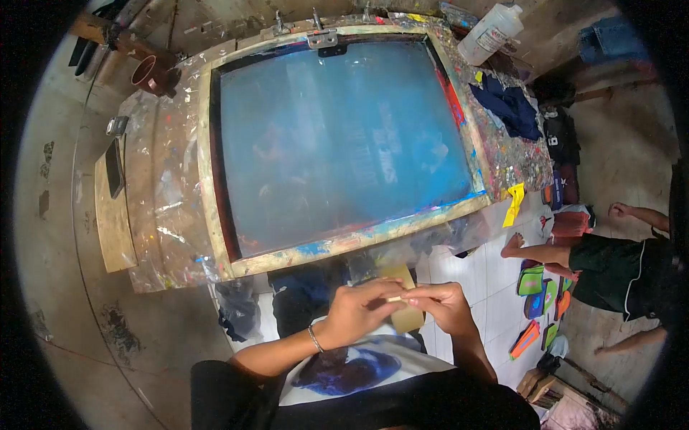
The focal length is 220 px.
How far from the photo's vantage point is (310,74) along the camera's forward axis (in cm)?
38.0

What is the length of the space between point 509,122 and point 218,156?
69.8cm

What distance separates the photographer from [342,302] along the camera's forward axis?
275mm

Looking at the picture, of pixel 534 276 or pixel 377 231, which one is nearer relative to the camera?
pixel 377 231

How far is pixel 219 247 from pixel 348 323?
245 mm

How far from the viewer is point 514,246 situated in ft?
3.954

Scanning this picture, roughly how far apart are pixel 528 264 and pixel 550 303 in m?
0.703

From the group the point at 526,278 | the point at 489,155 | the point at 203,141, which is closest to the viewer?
the point at 203,141

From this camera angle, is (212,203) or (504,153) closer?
(212,203)

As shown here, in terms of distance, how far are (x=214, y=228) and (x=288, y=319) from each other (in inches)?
9.93

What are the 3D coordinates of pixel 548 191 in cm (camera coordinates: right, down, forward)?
(145.8, -16.9, 114.4)

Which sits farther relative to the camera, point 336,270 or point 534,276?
point 534,276

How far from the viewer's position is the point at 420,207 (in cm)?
40.2

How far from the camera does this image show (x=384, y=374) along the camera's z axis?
21.9 cm

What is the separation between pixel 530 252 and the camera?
1.262 meters

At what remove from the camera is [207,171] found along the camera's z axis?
32.1 centimetres

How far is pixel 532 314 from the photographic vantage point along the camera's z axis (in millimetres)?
1261

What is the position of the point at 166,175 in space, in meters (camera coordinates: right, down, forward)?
(-0.401, -0.085, 0.344)

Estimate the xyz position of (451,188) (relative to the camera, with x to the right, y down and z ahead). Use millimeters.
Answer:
(199, -52, 411)

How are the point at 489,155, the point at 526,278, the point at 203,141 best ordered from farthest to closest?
the point at 526,278, the point at 489,155, the point at 203,141

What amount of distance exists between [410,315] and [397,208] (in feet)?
0.629

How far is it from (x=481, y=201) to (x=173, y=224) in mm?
635

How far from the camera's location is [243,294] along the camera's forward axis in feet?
3.059
